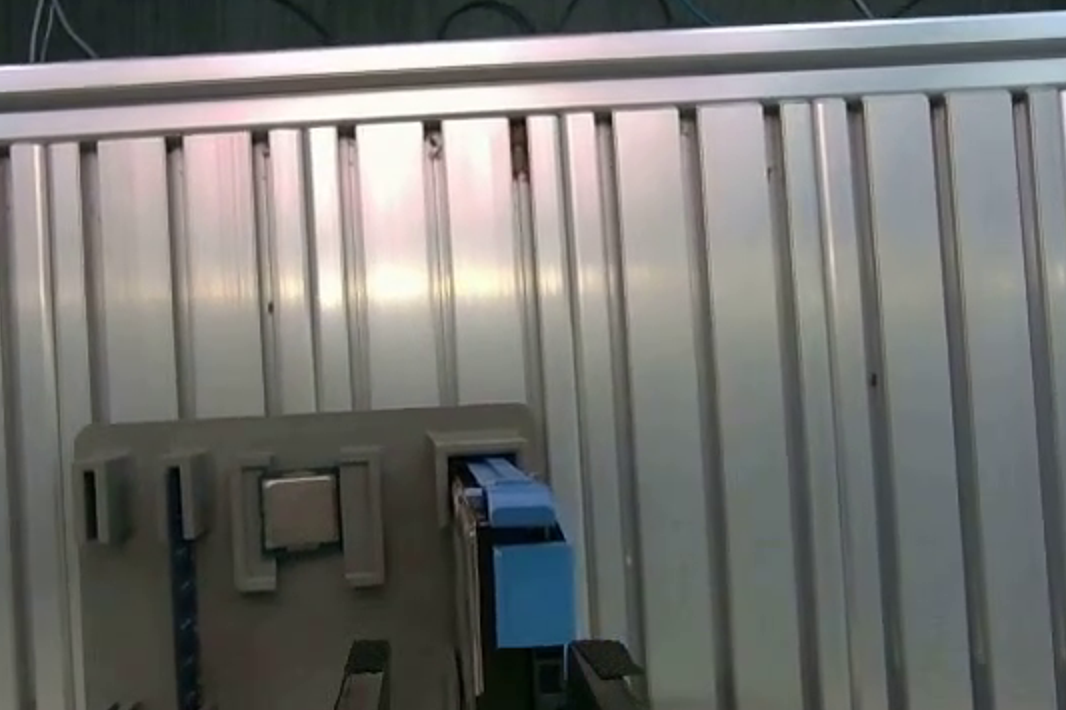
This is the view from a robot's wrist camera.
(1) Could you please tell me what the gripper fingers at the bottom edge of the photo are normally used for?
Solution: Grasping and holding objects
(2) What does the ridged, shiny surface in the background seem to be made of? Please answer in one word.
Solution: Metal
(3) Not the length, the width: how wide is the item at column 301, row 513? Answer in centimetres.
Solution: 3.2
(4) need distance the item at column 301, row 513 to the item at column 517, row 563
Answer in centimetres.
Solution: 16.2
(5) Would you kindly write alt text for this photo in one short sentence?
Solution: A grey board with slots and a blue-and-black part rests on a grooved metal surface, with gripper fingers at the bottom edge.
